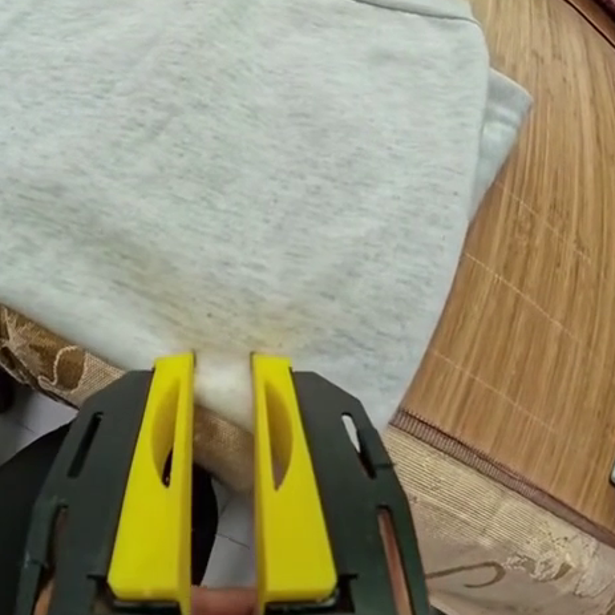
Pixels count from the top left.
Please report the distance between the lens and the spot at (108,132). Give it in mm. Number only.
Answer:
173
What's the camera's distance to the spot at (360,189) in mm? Number only.
Answer:
190
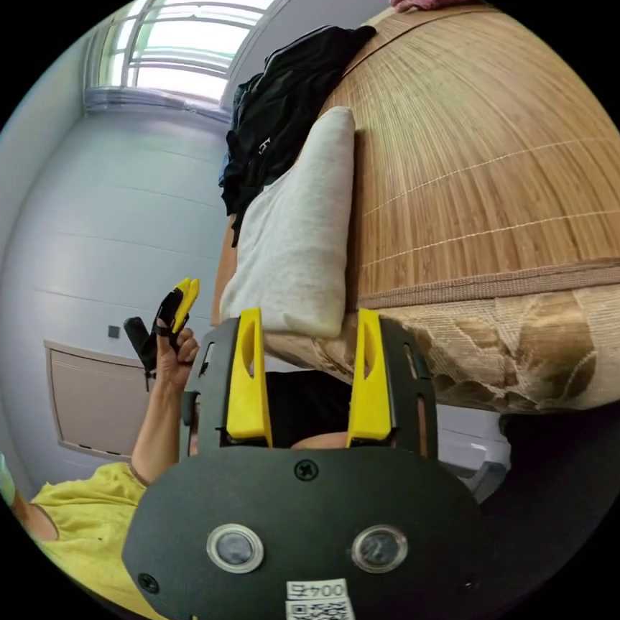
Please report the distance between the lens and the spot at (380,268). Give it in mm. Number only.
Answer:
198
What's the camera's distance to the spot at (404,279) in mm? Number only.
Answer:
171
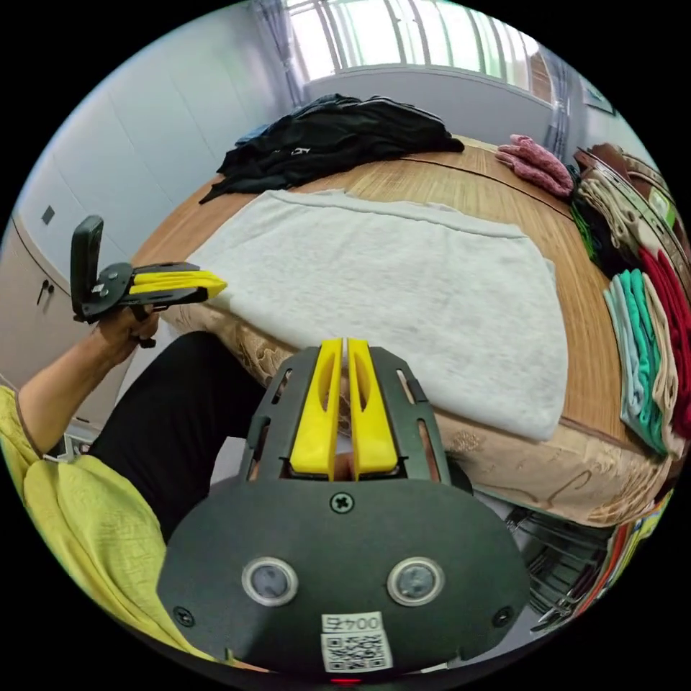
Please report the distance between the lens and the spot at (445,346). Give it in mm. Number only.
Answer:
207
What's the camera's distance to the spot at (270,270) in mm? Number only.
Answer:
294
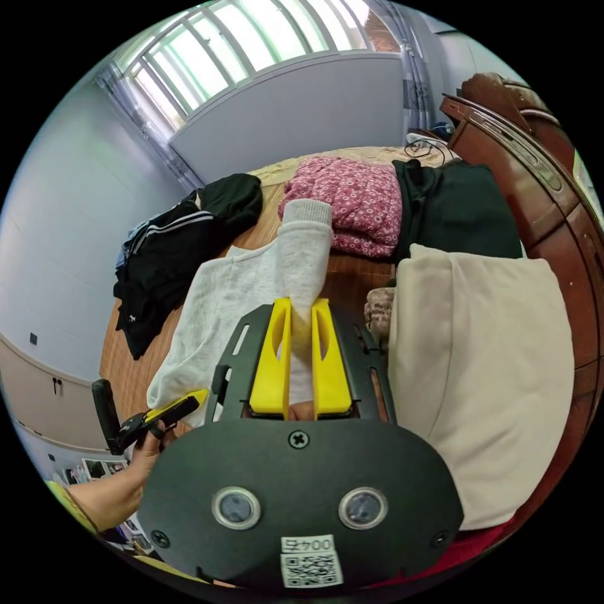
Please report the distance between the lens and the spot at (362,233). Give it in mm. Number only.
Answer:
405
What's the camera's distance to the spot at (214,184) in mm? Number only.
Answer:
993
